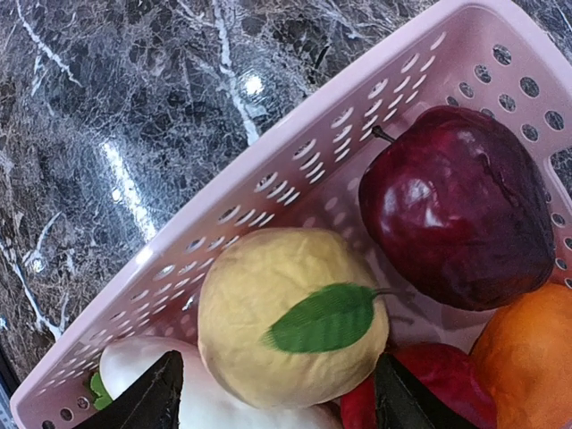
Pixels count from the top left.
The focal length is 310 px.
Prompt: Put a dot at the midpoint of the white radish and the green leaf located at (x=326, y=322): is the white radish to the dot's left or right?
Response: Left

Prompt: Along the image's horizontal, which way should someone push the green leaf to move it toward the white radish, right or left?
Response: Left

